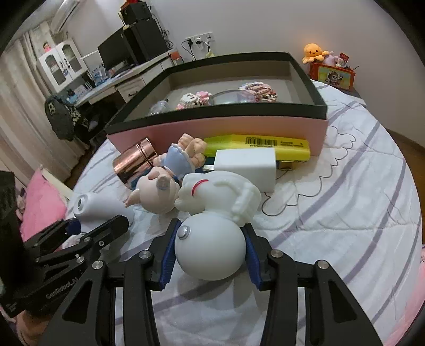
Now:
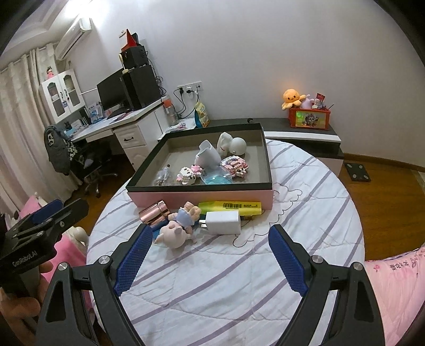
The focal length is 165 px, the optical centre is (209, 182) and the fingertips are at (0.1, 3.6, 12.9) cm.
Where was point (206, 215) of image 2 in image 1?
[216, 155]
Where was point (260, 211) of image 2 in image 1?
[307, 155]
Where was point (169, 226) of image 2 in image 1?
[149, 175]
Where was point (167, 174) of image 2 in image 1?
[164, 107]
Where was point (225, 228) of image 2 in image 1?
[249, 179]
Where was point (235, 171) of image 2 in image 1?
[260, 98]
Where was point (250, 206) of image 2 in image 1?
[291, 145]
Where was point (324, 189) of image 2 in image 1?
[380, 141]
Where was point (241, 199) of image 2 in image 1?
[275, 133]
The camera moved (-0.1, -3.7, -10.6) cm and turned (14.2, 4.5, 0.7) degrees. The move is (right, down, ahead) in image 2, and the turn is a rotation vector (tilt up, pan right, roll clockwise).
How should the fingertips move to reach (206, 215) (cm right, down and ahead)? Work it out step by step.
Match in image 1: (216, 155)
Lens distortion: small
With the camera's turn undone = (216, 155) rotated by (-14.2, -4.5, -0.7) degrees = (203, 196)
Disparity in y = 196 - 215 = -19 px
Pixels from centre = 196 - 182 = 14 px
Depth = (focal length · move down - pixels from centre · move ahead) / disparity = (165 · (-3.7) - 14 · (-10.6)) / (-19) = (-610.5 - (-148.4)) / (-19) = -462.1 / (-19) = 24.3 cm
Right of the camera = (x - centre x) · depth / focal length = (206 - 209) · 24.3 / 165 = -0.4 cm
Down from the camera = (y - centre y) · depth / focal length = (215 - 182) · 24.3 / 165 = 4.9 cm
Offset = (right, down, depth) - fingertips = (-0.4, 4.9, 24.3) - (0.1, 3.6, 12.9) = (-0.5, 1.3, 11.4) cm
Between the fingers? no
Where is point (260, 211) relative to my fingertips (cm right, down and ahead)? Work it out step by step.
Match in image 1: (307, 155)
Lens distortion: too large to triangulate
Estimated depth ≈ 23.9 cm
Right of the camera ≈ 7.7 cm
Down from the camera ≈ 4.5 cm
Offset = (right, down, depth) - fingertips = (7.7, 4.5, 23.9) - (0.1, 3.6, 12.9) = (7.6, 0.9, 11.0) cm
Between the fingers? no
